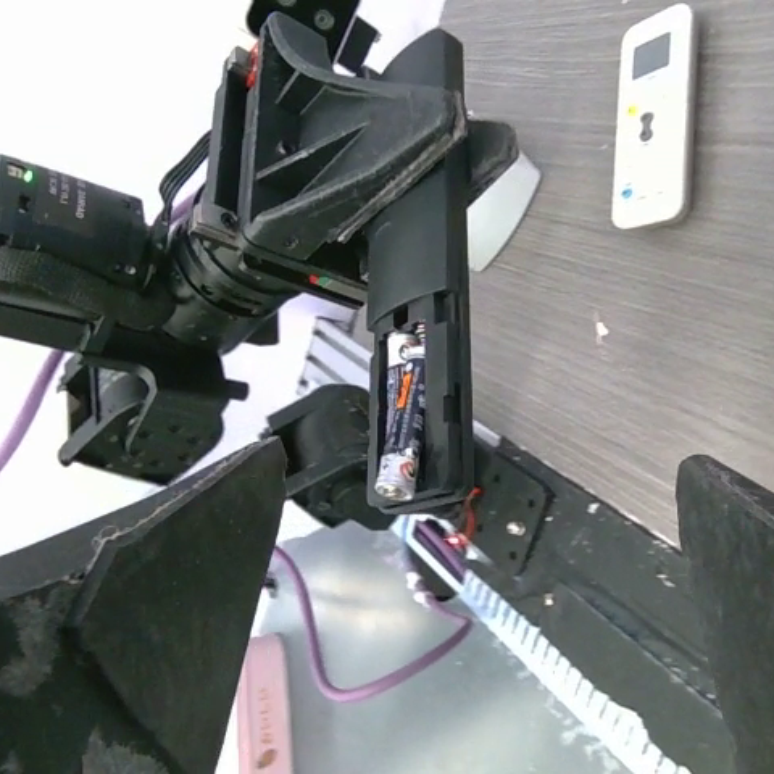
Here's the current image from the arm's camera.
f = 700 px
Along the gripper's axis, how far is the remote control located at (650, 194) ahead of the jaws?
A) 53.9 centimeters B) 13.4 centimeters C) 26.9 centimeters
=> C) 26.9 centimeters
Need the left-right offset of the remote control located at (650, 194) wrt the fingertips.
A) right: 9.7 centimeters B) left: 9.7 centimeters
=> A) right: 9.7 centimeters
